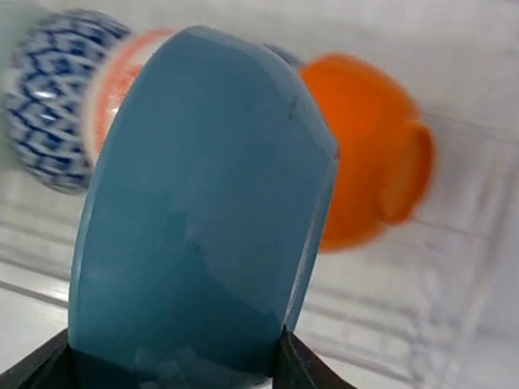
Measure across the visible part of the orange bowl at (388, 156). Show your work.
Real span ≈ 9.1 cm
Edge pixels: (362, 62), (381, 233)
Span in the image = √((381 − 362)² + (233 − 62)²) = 172 px
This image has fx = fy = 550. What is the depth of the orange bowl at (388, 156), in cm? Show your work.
Distance from the camera = focal length × real span ÷ span in the image = 550 × 9.1 ÷ 172 = 29.1 cm
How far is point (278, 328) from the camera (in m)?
0.13
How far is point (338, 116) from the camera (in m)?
0.27
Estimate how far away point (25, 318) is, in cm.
49.2
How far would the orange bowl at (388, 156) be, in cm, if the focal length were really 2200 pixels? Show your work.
Distance from the camera = focal length × real span ÷ span in the image = 2200 × 9.1 ÷ 172 = 116.4 cm
